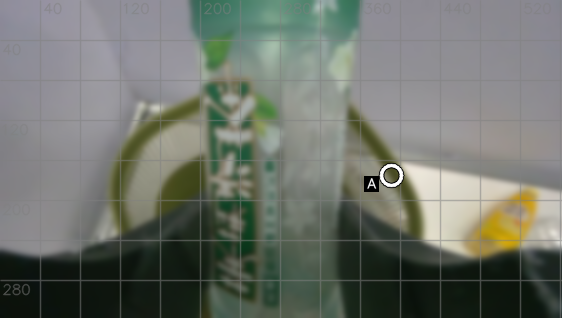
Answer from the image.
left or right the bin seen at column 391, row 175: Right.
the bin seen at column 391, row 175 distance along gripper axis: 0.09 metres.
